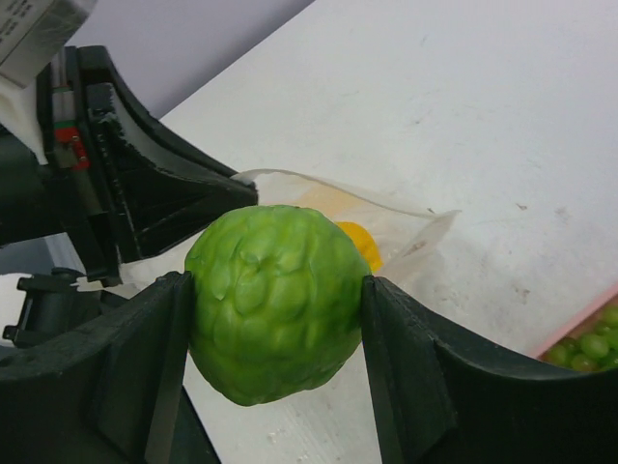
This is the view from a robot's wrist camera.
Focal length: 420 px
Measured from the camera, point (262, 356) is 12.3 centimetres away.
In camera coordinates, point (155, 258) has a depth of 54.9 centimetres.
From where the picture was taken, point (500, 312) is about 42.7 centimetres away.
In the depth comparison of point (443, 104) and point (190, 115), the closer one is point (443, 104).
